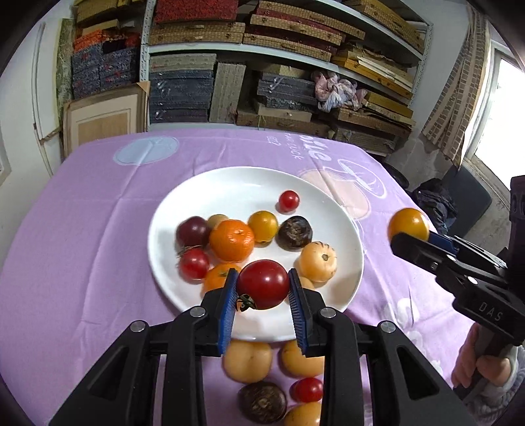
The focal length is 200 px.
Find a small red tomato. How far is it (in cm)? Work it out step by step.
Position in the image: (194, 263)
Opposite edges: (194, 247), (194, 279)
Apparent size = 279 - 247 = 32 px
True size: about 3.1 cm
Distance = focal length * true size / apparent size = 200 * 3.1 / 32 = 19.4 cm
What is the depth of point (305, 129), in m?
1.225
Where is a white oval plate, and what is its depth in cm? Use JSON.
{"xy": [236, 193], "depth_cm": 30.4}
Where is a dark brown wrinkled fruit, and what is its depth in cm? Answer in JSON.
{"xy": [259, 395], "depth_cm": 12.2}
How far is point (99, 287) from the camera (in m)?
0.170
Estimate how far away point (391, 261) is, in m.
0.279
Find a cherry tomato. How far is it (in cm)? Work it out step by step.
Position in the image: (263, 283)
Opposite edges: (236, 285), (289, 283)
Apparent size = sqrt((289 - 236)^2 + (285 - 283)^2) = 53 px
True size: about 2.9 cm
Distance = focal length * true size / apparent size = 200 * 2.9 / 53 = 10.9 cm
